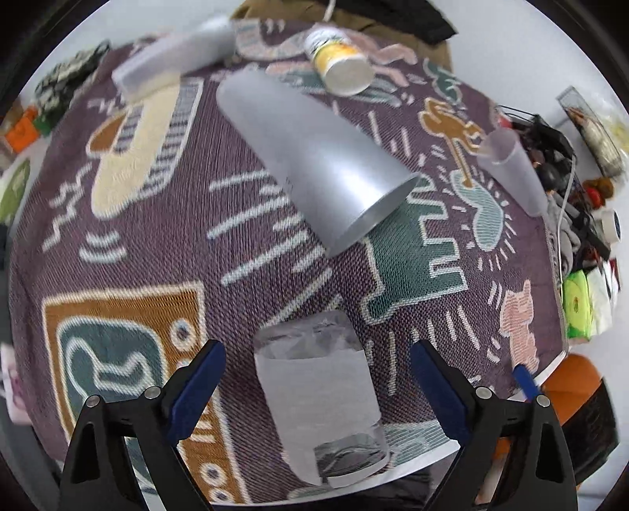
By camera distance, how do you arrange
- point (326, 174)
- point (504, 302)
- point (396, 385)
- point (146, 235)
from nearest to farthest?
point (326, 174), point (146, 235), point (396, 385), point (504, 302)

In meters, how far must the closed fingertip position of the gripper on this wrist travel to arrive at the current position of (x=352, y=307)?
0.063

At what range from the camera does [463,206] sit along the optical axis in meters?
0.248

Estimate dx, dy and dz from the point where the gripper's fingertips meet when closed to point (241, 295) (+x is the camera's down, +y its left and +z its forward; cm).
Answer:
(-1.9, 5.4, 3.8)

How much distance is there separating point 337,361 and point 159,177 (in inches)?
8.06

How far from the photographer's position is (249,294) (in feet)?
0.558

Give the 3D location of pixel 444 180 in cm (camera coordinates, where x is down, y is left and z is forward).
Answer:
(-11.3, -15.5, 24.9)

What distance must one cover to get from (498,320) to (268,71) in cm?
42.1

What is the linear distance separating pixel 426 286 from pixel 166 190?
0.808 ft

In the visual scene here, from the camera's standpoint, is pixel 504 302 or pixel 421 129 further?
pixel 421 129

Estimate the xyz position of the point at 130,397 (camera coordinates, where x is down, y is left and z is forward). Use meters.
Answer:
(0.096, 0.144, 0.127)

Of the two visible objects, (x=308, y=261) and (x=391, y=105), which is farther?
(x=391, y=105)

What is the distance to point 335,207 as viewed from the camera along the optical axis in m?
0.130

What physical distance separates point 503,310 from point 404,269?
156 millimetres

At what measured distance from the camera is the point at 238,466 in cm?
13.6

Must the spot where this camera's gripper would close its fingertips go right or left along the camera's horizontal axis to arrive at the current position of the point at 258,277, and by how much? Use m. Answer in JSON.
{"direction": "left", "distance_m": 0.042}

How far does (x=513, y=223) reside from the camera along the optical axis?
0.278 m

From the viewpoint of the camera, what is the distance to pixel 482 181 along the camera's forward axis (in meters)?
0.275

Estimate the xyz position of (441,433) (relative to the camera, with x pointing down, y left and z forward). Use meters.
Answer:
(0.161, -0.125, 0.180)

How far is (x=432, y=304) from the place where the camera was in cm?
20.4

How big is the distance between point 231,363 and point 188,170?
0.538 ft

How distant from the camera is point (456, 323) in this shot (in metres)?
0.210

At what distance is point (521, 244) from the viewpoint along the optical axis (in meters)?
0.269

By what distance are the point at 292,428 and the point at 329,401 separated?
0.085ft

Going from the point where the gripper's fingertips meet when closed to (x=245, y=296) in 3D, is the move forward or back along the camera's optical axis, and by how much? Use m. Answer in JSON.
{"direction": "forward", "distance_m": 0.038}

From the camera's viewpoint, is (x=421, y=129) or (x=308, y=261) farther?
(x=421, y=129)

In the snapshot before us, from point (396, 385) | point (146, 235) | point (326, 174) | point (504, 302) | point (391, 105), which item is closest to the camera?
point (326, 174)
